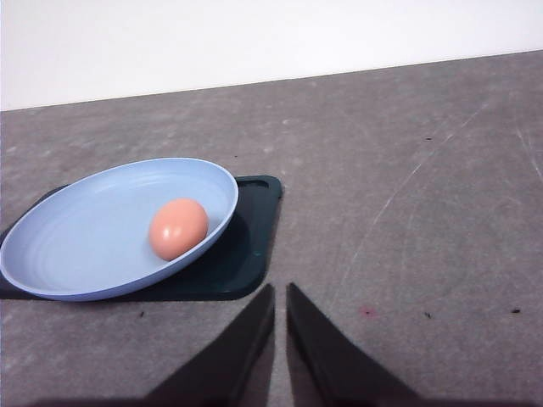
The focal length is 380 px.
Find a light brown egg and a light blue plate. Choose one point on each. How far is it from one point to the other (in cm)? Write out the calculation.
Light brown egg: at (178, 228), depth ≈ 29.0 cm
Light blue plate: at (80, 248), depth ≈ 34.0 cm
Gap across the image ≈ 10.2 cm
Depth gap = 34.0 - 29.0 = 5.0 cm
Straight-line distance = √(gap across the image² + depth gap²) = √(10.2² + 5.0²) = 11.4 cm
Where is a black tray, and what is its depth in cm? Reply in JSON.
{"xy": [229, 271], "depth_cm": 29.4}
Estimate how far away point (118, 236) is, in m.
0.348
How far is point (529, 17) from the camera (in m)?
0.618
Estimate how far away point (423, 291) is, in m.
0.262
